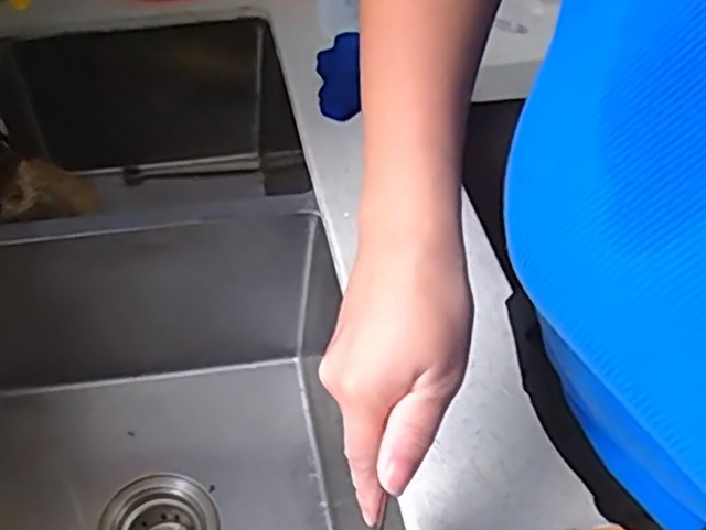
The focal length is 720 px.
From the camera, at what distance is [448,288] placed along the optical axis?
0.328 meters

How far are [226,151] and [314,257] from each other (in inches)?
15.17

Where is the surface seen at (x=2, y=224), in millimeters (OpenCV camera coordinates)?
(-302, -36, 594)

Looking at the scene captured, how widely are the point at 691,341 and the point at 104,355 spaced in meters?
0.596

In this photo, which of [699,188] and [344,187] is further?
[344,187]

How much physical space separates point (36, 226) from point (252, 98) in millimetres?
444

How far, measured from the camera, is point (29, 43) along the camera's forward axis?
77.8 cm

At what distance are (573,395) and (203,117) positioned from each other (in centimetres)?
68.0

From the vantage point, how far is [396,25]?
37.1cm

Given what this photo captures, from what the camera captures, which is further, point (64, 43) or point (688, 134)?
point (64, 43)

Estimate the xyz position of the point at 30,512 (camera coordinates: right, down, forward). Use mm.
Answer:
(-289, 223, 600)

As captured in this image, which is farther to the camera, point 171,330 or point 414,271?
point 171,330

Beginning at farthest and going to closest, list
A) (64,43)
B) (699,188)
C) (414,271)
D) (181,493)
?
(64,43) > (181,493) > (414,271) > (699,188)

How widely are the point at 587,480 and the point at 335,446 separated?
0.301 meters

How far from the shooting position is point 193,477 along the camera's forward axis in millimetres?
657

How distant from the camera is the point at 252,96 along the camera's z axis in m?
0.972

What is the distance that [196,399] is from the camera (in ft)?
2.347

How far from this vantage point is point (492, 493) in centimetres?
44.6

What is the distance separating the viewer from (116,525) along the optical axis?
24.47 inches

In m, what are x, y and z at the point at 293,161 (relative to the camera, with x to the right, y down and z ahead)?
(-0.079, -0.132, 0.949)

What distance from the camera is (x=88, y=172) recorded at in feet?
2.962

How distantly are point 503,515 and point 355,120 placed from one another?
406mm

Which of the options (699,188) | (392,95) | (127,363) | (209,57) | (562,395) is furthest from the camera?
(209,57)
